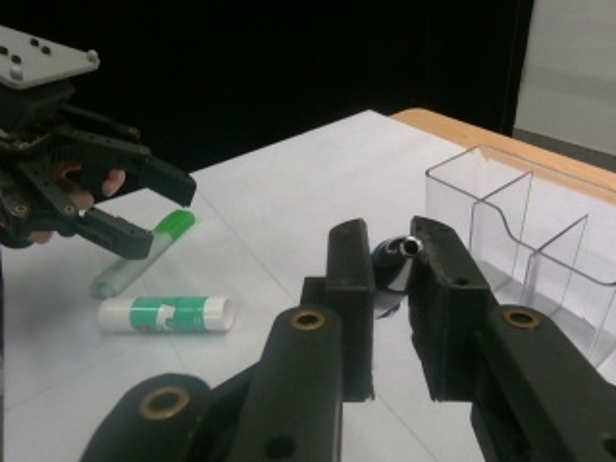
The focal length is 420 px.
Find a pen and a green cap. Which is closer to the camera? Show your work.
Pen: pixel (124, 272), depth ≈ 36.3 cm
Green cap: pixel (179, 218), depth ≈ 42.2 cm
Comparison: 36.3 < 42.2
Answer: pen
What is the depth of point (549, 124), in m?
1.768
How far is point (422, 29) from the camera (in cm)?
134.6
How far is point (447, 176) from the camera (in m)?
0.287
